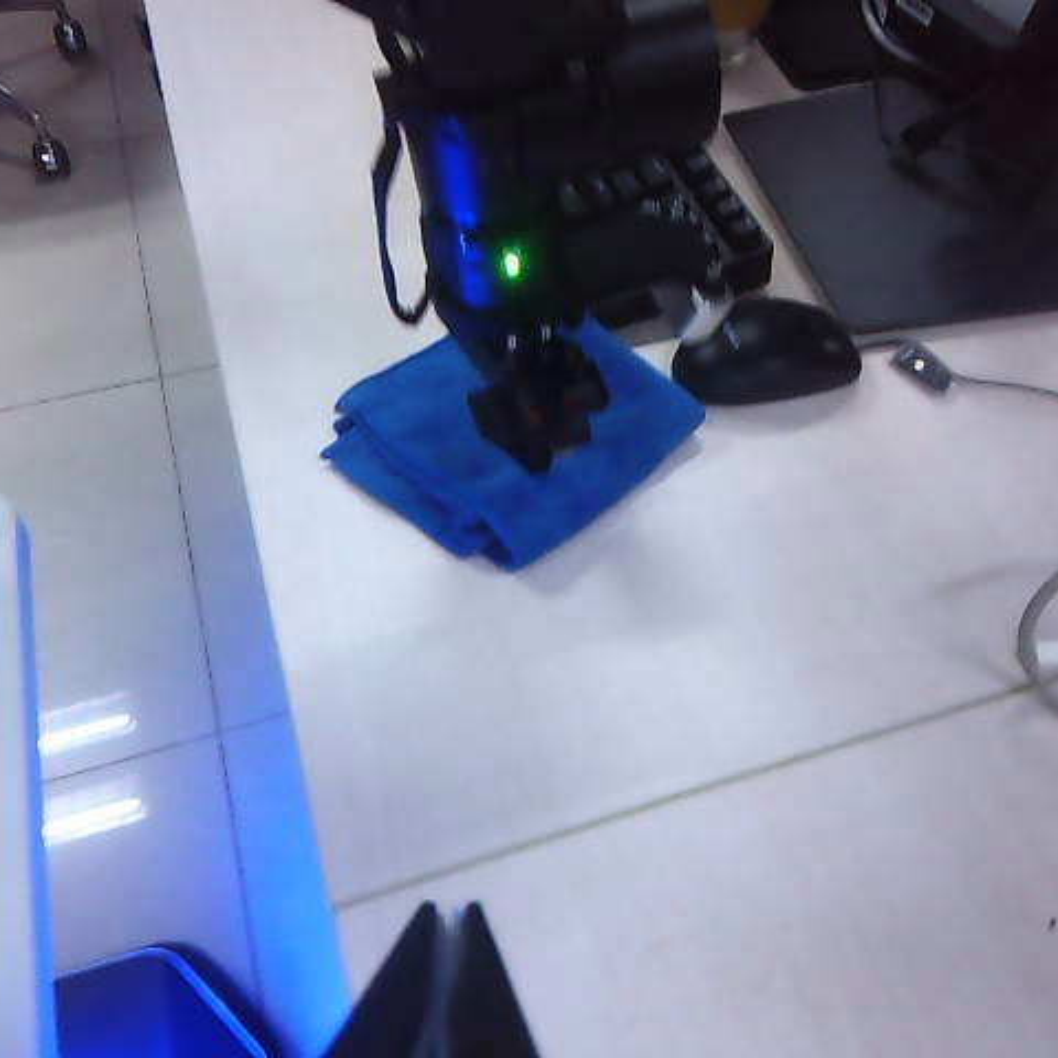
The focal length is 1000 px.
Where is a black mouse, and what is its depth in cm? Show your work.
Position in the image: (776, 351)
Edges: (675, 361), (848, 339)
Size in the image = sqrt((848 - 675)^2 + (361 - 339)^2) = 174 px
Real size ≈ 10.5 cm
Depth = focal length * real size / size in the image = 1000 * 10.5 / 174 = 60.3 cm
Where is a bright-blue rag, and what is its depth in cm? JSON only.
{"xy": [408, 446], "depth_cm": 53.5}
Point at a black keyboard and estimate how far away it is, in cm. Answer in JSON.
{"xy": [688, 188], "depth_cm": 63.7}
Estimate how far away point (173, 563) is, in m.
1.46
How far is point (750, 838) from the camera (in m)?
0.45
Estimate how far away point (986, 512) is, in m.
0.55
